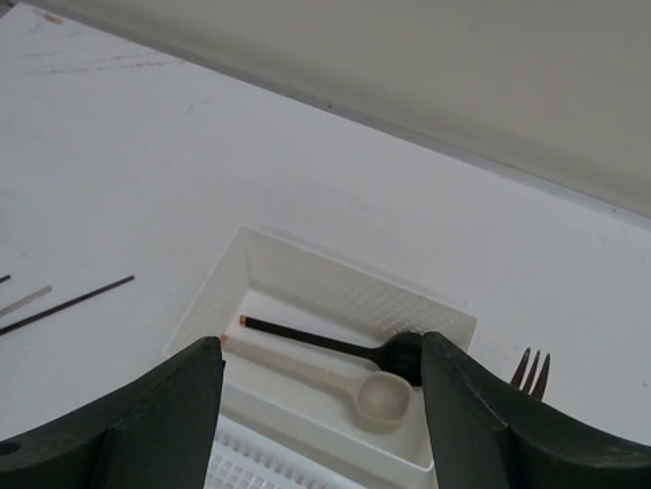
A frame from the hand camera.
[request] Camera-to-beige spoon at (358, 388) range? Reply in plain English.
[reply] 454 mm from the camera.
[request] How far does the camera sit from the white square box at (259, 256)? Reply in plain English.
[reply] That's 447 mm.
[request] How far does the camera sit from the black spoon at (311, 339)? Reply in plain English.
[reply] Depth: 471 mm.
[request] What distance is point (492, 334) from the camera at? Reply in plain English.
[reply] About 490 mm from the camera.
